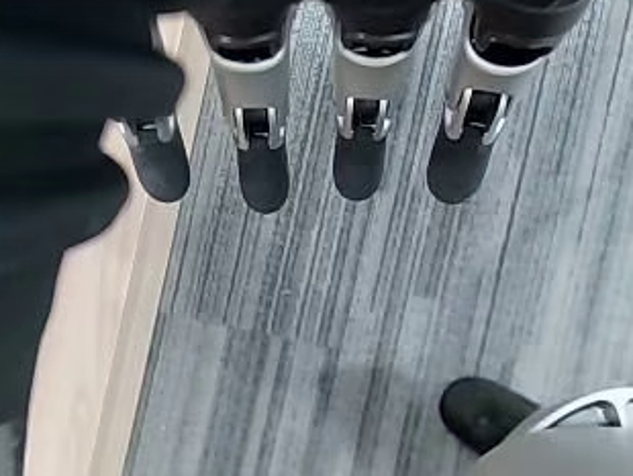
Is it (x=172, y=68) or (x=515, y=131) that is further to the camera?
(x=515, y=131)

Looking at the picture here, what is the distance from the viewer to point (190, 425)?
2.070ft

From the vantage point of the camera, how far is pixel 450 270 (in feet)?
2.067

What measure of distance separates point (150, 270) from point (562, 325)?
393mm

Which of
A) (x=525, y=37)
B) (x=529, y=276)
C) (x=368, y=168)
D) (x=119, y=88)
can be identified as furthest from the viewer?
(x=529, y=276)

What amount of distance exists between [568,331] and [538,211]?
0.371 ft

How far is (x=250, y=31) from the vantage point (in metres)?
0.117

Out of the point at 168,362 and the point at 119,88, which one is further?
the point at 168,362

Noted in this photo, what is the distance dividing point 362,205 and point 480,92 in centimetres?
51.0

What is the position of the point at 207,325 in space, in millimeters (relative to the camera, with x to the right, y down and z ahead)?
(-112, 89, 655)

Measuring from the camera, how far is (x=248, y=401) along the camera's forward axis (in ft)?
2.063

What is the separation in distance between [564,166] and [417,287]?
0.166 m

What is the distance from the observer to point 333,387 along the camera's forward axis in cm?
62.0

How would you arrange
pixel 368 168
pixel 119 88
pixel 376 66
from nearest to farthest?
pixel 119 88 < pixel 376 66 < pixel 368 168

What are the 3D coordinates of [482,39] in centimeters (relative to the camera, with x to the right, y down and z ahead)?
(2.9, -3.4, 12.6)

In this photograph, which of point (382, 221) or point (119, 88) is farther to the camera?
point (382, 221)

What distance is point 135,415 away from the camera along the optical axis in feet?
2.105

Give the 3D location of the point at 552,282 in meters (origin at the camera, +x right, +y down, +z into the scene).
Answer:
(0.211, 0.043, 0.613)

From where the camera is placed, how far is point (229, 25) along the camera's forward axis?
11.3 cm

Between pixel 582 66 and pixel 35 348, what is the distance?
2.174 feet

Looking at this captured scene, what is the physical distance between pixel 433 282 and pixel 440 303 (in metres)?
0.020

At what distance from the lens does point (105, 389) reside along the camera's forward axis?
0.586 m

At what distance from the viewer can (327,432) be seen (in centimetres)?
60.9
